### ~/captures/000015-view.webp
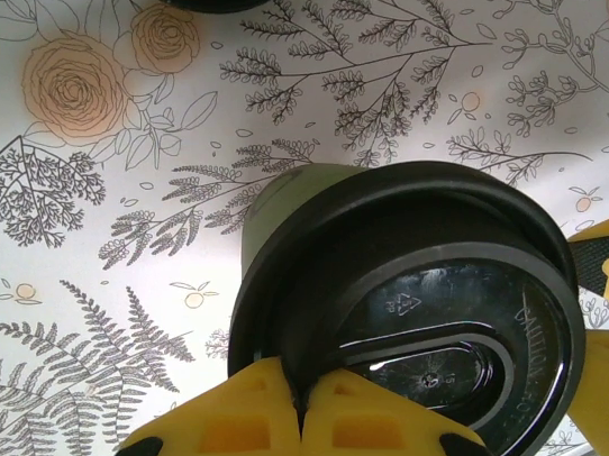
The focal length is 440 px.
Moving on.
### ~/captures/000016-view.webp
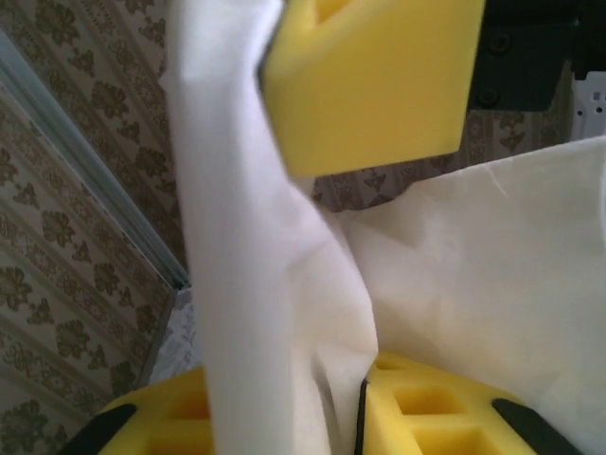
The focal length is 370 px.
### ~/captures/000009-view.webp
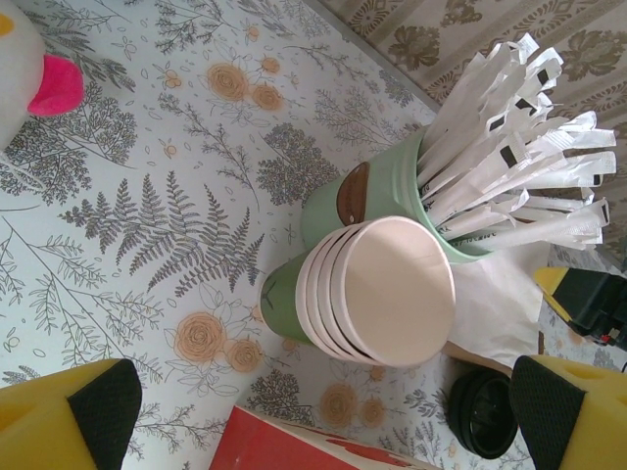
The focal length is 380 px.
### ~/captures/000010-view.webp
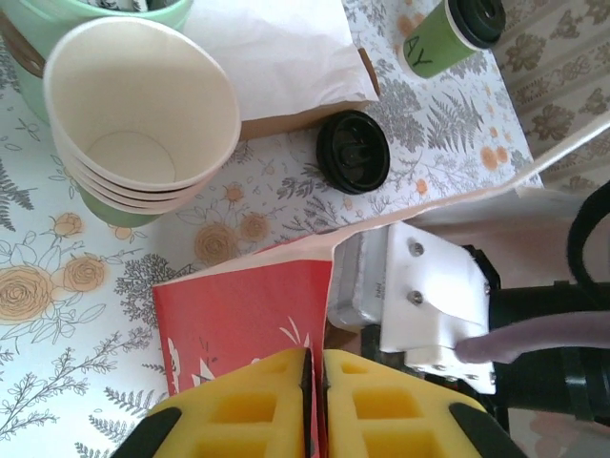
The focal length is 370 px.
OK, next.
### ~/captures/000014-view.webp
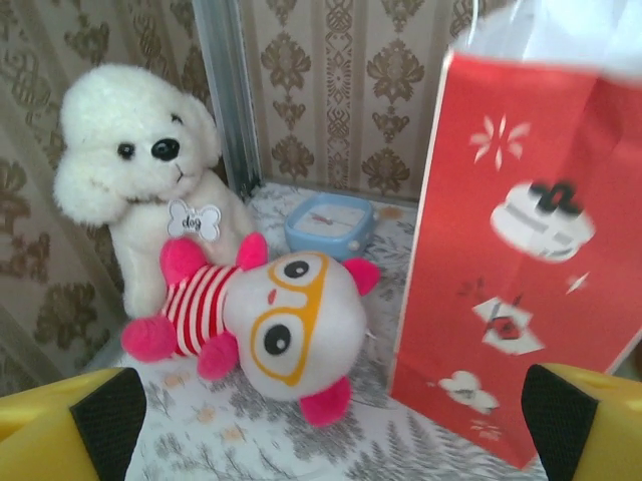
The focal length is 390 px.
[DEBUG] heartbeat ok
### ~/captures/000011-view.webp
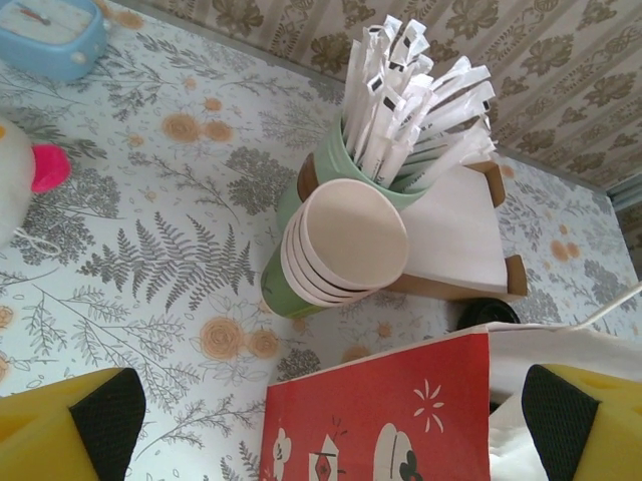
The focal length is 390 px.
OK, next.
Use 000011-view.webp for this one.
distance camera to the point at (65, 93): 39.7 cm.
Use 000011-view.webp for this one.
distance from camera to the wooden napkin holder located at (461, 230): 50.4 cm.
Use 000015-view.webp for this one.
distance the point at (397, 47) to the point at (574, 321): 14.1 cm.
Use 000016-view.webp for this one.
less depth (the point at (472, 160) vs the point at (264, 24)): The point at (264, 24).
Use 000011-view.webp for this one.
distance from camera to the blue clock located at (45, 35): 37.3 cm.
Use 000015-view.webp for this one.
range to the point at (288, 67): 18.6 cm.
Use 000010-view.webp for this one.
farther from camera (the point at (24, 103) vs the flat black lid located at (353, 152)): The flat black lid located at (353, 152).
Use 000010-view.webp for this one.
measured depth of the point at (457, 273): 15.7 cm.
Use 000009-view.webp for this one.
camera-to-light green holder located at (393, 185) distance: 26.3 cm.
